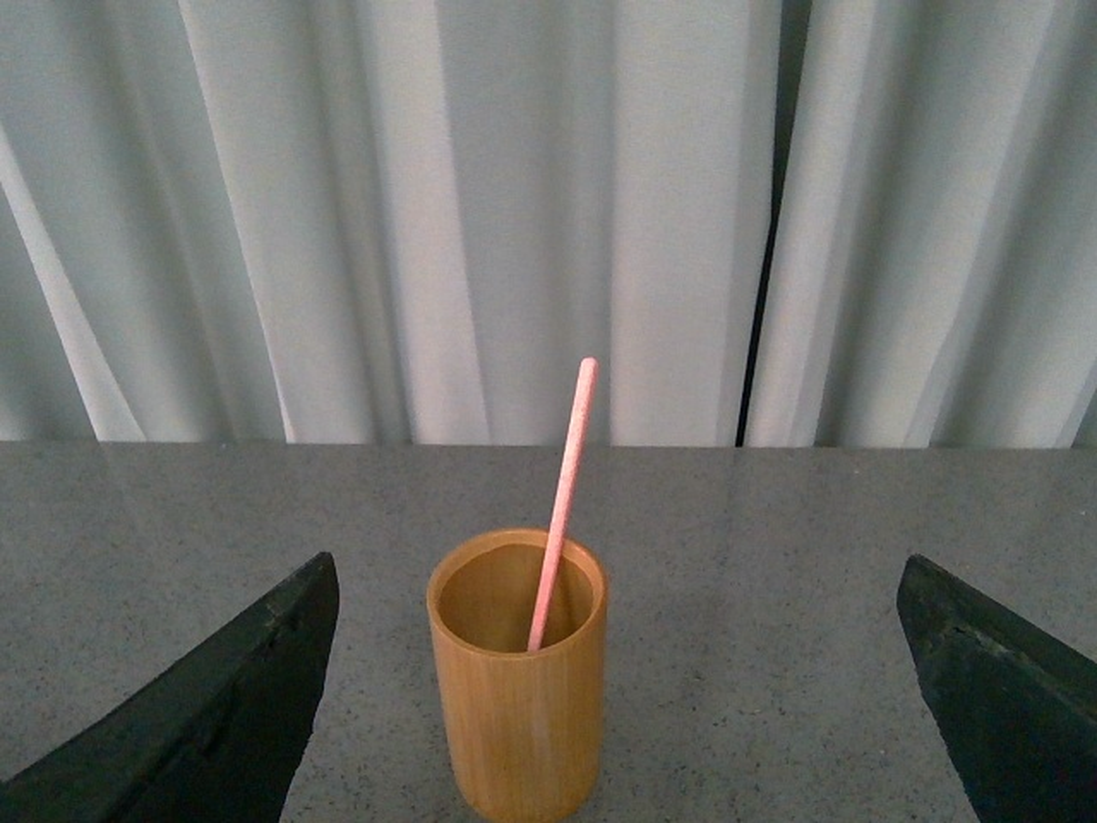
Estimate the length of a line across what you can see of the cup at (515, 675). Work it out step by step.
True size ≈ 7.4 cm
Edge pixels: (437, 675), (602, 675)
Apparent size = 602 − 437 = 165 px
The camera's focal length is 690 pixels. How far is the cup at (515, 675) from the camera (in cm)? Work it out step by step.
Distance = focal length × true size ÷ apparent size = 690 × 7.4 ÷ 165 = 30.9 cm
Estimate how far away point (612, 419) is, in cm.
65.3
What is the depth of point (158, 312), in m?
0.614
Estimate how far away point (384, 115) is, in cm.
51.7
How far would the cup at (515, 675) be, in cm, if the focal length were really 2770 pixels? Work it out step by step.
Distance = focal length × true size ÷ apparent size = 2770 × 7.4 ÷ 165 = 124.2 cm
